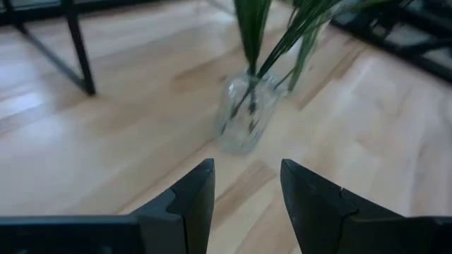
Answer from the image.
Measure the width of the vase near (250, 95) from the image. Measure in inches. Digits only.
Answer:
2.2
How far is the vase near (250, 95) from me, looking through this camera (inches)? Digits only.
Answer:
8.9
